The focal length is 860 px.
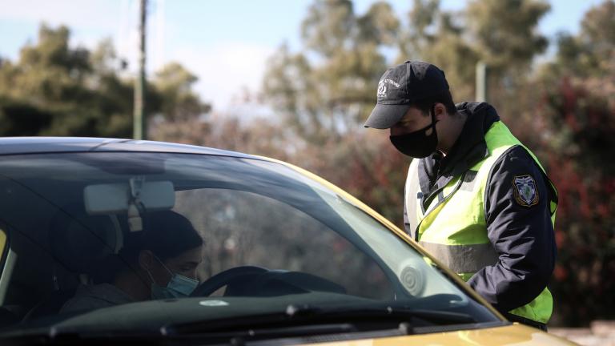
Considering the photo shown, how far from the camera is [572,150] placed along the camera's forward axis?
13.3 meters

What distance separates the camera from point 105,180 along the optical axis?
93.5 inches

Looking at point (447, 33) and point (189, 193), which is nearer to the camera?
point (189, 193)

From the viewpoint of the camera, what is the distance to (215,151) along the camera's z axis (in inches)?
107

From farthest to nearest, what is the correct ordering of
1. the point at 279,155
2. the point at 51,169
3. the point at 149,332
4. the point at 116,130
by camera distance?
the point at 116,130
the point at 279,155
the point at 51,169
the point at 149,332

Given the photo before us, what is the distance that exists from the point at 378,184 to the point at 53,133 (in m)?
21.9

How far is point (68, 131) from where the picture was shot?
33.2 m

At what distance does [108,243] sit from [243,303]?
2.10 feet

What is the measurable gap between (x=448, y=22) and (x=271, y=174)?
37.9m

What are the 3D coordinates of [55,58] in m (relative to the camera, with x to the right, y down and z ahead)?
(-11.20, -5.07, 38.06)

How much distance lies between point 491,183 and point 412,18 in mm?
38638

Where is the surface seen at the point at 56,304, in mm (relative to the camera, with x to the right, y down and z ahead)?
(-721, 378, 2457)

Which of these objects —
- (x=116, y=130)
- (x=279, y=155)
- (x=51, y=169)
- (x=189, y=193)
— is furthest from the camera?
(x=116, y=130)

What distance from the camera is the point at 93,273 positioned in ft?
8.20

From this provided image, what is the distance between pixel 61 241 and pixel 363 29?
1687 inches

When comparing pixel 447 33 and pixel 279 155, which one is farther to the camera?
pixel 447 33

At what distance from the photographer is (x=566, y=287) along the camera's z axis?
509 inches

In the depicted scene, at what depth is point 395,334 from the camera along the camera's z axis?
1.99 m

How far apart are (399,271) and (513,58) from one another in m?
36.5

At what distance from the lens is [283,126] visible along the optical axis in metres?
22.2

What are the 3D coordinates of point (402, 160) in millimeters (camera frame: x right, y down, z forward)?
(1573, -206, 14188)

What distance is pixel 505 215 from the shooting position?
9.14ft

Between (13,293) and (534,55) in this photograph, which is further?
(534,55)
